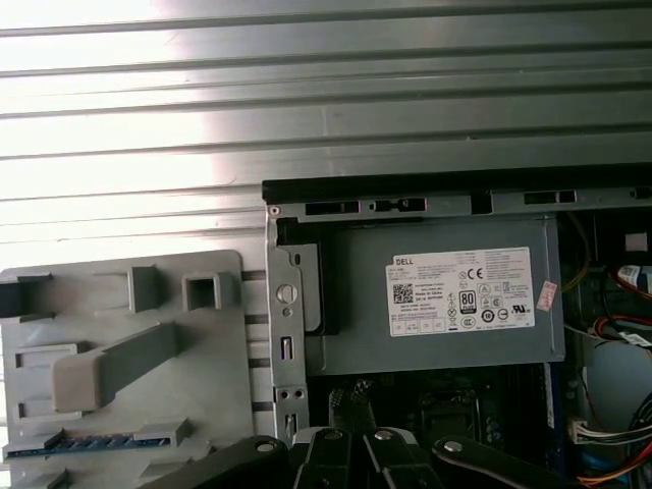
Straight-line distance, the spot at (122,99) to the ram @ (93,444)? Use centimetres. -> Estimated: 30.9 centimetres.
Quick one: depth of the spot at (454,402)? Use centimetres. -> Close to 34.8 centimetres.
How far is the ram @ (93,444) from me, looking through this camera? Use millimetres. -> Depth: 343 millimetres.
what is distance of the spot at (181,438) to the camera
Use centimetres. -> Its depth is about 34.6 centimetres.
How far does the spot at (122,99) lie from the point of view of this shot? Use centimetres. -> Its depth is about 37.3 centimetres.
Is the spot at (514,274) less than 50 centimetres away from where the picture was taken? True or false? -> True
